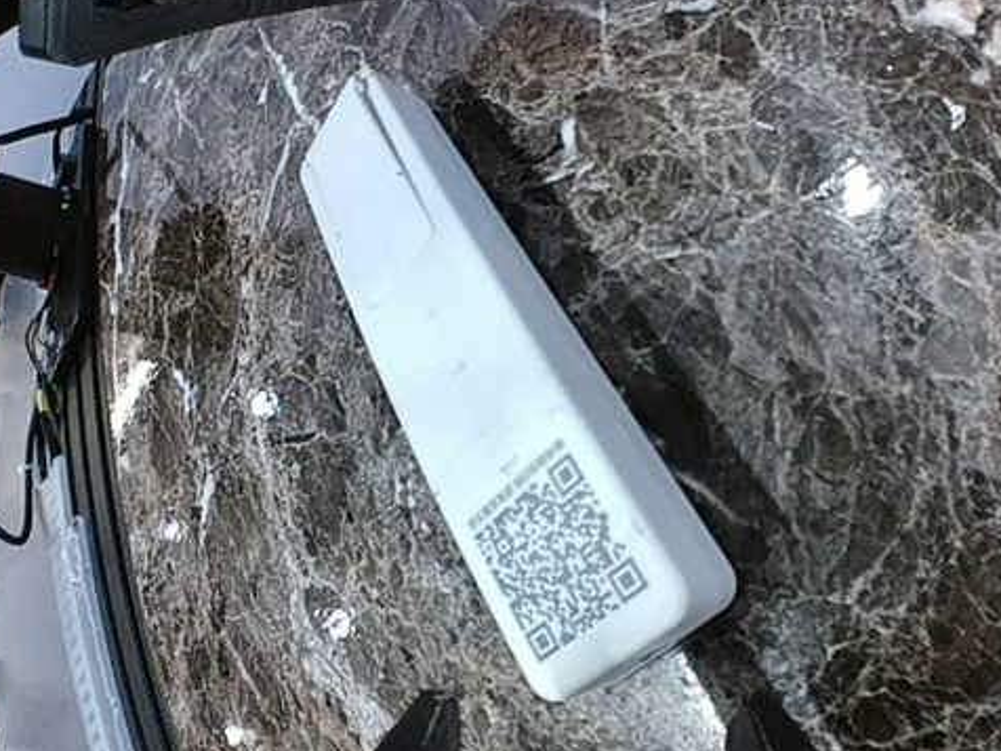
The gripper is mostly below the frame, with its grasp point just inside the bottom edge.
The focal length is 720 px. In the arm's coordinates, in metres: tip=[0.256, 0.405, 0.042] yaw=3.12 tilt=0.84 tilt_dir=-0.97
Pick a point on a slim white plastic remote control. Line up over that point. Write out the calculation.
Slim white plastic remote control: pixel (594, 562)
Going straight down, the gripper lands at: (688, 683)
Offset right in the picture: about -0.005 m
Offset up in the picture: about 0.023 m
Picture right, in the arm's axes = (cos(yaw), sin(yaw)) = (cos(3.12), sin(3.12)) = (-1.000, 0.022)
Picture up, in the arm's axes = (-sin(yaw), cos(yaw)) = (-0.022, -1.000)
Move = offset right * picture right + offset up * picture up = -0.005 * (-1.000, 0.022) + 0.023 * (-0.022, -1.000) = (0.004, -0.023) m
New position = tip + move = (0.256, 0.405) + (0.004, -0.023) = (0.260, 0.382) m
Length of the move = sqrt(0.004^2 + (-0.023)^2) = 0.023 m
Already lined up (within 0.02 m)? 0.023 >= 0.02, so no
